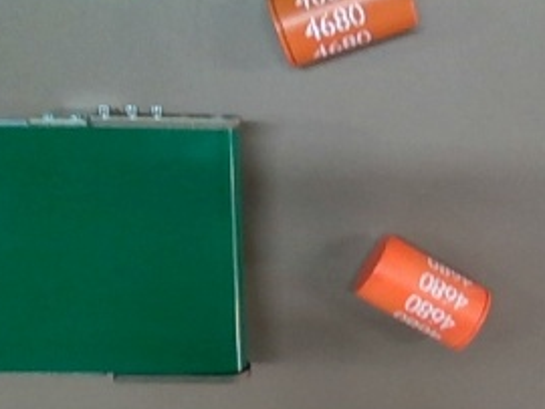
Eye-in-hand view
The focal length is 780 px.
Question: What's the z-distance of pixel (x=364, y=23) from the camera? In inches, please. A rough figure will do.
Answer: 18 inches

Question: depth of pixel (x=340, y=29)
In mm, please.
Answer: 467 millimeters

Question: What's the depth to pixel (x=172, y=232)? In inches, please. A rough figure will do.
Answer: 18 inches

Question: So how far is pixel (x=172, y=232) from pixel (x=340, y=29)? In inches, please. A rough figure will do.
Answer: 6 inches

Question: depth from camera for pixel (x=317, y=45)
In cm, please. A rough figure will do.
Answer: 47 centimeters

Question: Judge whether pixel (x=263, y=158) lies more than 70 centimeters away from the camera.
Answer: no

